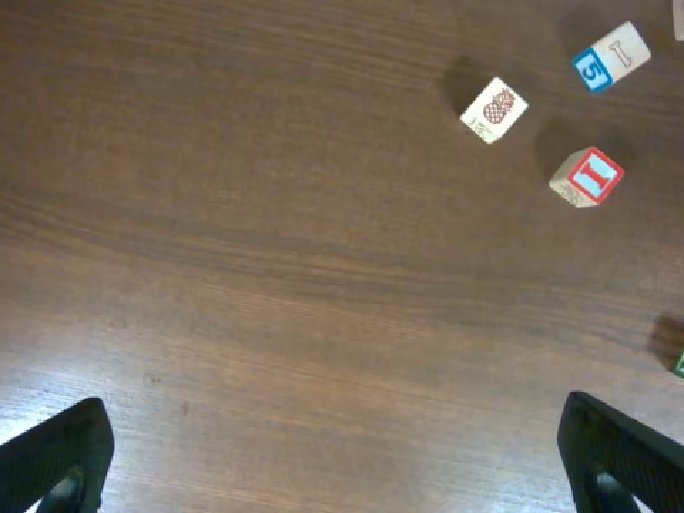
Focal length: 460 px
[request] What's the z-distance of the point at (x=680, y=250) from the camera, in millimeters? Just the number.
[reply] 350
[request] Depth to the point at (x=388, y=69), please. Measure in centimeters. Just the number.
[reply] 35.0
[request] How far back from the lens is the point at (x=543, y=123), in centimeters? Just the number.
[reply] 34.9
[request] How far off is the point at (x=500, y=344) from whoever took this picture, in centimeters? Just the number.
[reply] 35.7
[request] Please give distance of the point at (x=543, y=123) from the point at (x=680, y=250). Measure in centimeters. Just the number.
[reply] 14.2
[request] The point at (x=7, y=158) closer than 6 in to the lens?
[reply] No
